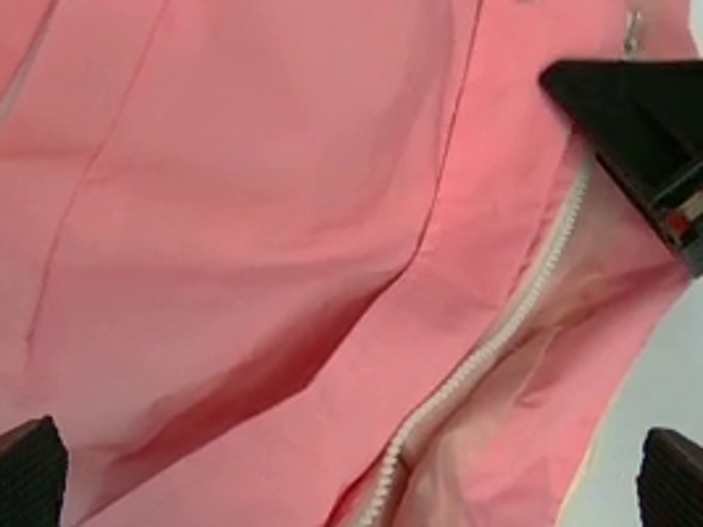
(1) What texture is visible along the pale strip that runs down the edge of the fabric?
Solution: Small, evenly spaced ridges or teeth
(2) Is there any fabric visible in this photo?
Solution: Yes, fabric is visible in this photo.
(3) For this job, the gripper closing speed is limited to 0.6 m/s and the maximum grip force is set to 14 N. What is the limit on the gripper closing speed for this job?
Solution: The gripper closing speed is limited to 0.6 m/s.
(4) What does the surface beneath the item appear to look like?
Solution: The item appears to be lying on a plain, pale grey or whitish surface.
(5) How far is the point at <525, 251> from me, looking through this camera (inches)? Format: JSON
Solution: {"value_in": 15.5}
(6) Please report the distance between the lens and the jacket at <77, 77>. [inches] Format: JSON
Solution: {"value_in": 12.7}
